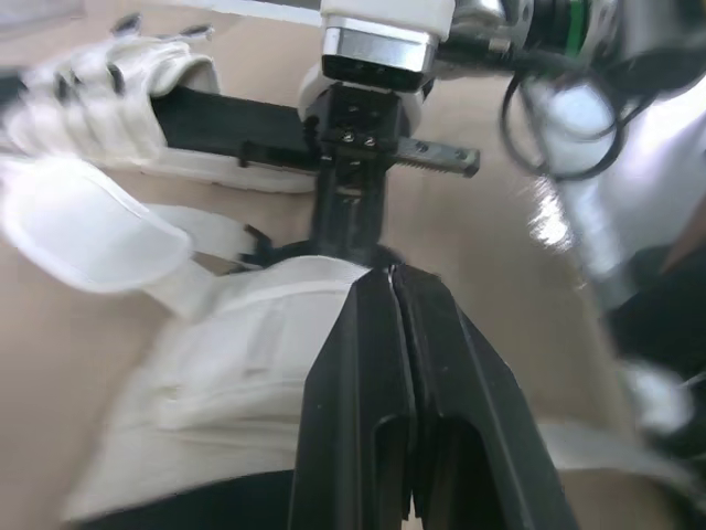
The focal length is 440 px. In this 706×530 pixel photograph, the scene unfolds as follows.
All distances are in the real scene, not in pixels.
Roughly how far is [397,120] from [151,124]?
15.6 centimetres

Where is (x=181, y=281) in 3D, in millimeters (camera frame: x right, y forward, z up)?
(-65, 163, -6)

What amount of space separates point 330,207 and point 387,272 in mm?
131

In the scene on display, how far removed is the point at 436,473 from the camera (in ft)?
0.204

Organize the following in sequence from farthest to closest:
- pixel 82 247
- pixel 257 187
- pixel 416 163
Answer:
1. pixel 257 187
2. pixel 416 163
3. pixel 82 247

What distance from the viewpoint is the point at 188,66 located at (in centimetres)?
30.2

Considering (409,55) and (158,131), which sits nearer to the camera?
(409,55)

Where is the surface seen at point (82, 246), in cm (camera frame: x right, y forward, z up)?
(-9.9, 15.8, 0.7)

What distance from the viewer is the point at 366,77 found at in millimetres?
177

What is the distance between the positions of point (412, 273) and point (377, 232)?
13.1 cm

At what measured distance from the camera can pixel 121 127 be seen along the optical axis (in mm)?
270

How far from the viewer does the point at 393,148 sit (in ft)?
0.670

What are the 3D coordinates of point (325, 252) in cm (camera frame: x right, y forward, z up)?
(-1.3, 20.4, 0.6)

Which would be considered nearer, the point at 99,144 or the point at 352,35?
the point at 352,35

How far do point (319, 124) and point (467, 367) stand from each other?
6.78 inches

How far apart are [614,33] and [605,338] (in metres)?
0.181

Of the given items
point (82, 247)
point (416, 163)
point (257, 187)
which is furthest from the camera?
point (257, 187)

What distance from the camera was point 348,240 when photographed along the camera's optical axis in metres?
0.209

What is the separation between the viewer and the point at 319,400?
0.061 metres

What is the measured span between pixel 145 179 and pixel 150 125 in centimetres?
4.3

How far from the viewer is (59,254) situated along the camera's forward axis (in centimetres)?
15.2

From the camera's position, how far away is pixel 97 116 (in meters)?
0.268
